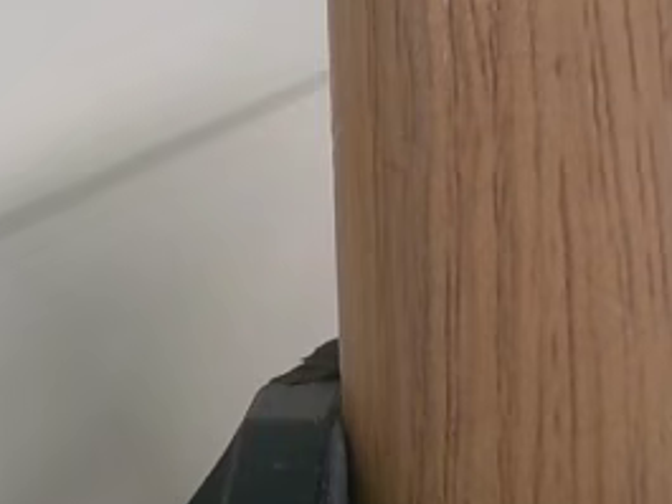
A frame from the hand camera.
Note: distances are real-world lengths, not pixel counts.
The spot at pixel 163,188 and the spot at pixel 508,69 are 25.9 cm apart.
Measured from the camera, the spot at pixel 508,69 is 8.0 cm away.
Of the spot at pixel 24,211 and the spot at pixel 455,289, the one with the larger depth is the spot at pixel 24,211.
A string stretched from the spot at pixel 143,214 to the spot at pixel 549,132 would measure 25.0 cm.
